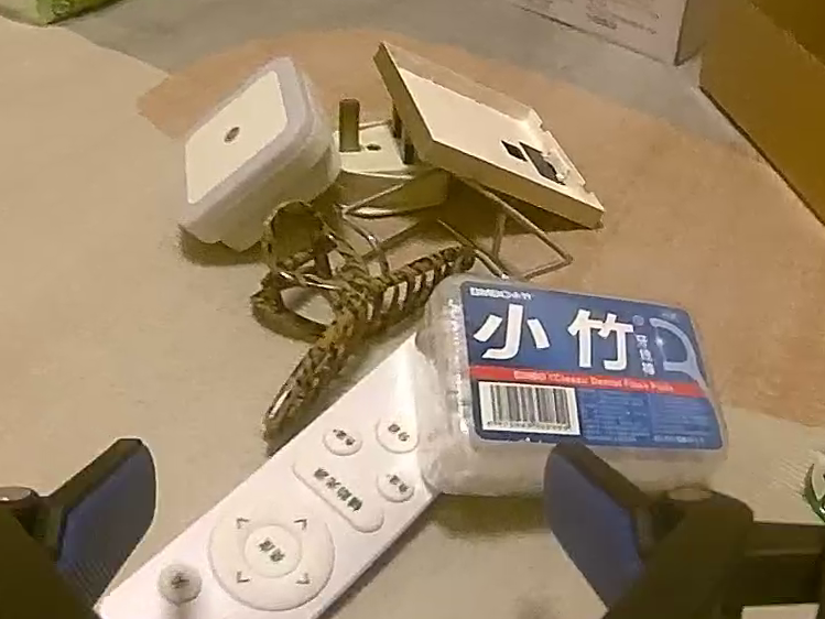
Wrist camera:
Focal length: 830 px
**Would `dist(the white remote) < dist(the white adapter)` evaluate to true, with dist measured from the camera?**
yes

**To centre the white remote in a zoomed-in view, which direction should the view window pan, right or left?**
left

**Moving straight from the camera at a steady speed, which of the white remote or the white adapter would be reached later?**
the white adapter

